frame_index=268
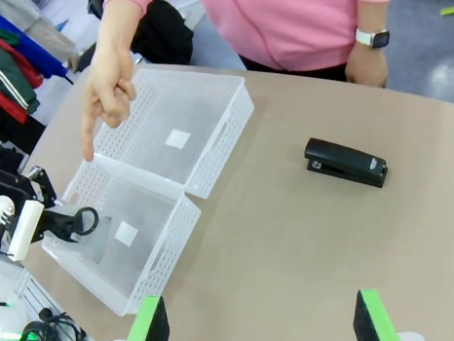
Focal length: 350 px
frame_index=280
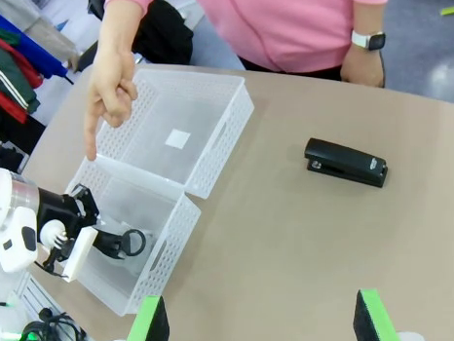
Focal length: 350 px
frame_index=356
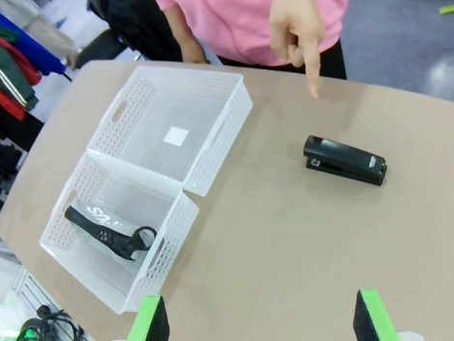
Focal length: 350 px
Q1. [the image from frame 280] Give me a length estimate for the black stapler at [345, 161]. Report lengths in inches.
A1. 4.6

